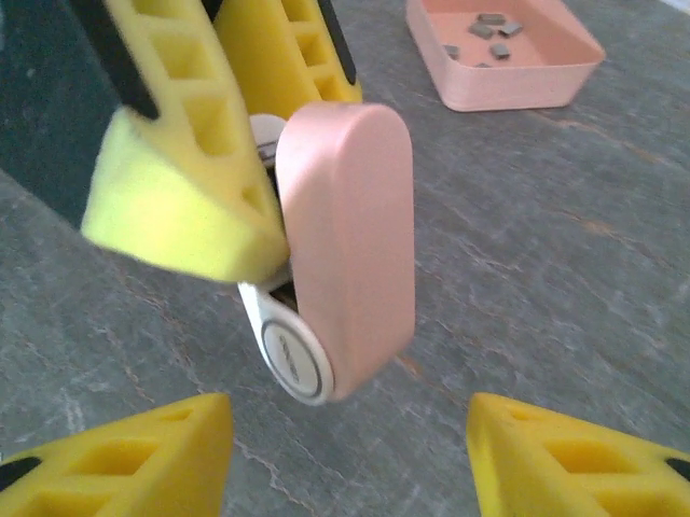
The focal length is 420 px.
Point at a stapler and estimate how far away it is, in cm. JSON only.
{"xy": [346, 248], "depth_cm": 7.6}
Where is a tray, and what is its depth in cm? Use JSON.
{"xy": [507, 92], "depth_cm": 33.4}
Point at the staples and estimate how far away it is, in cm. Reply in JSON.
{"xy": [491, 32], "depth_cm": 41.7}
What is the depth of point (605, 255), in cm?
27.2
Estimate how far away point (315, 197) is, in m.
0.07
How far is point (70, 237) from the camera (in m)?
0.26
